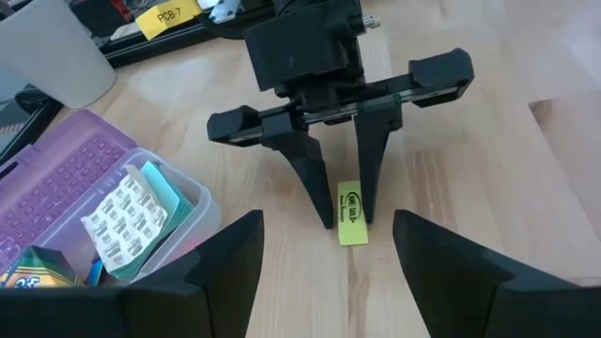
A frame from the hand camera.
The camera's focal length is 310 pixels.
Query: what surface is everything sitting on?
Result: light wooden tabletop
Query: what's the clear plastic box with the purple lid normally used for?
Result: It's used for storing and carrying small items.
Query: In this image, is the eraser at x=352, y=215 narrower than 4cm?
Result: Yes
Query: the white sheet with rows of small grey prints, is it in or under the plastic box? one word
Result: In
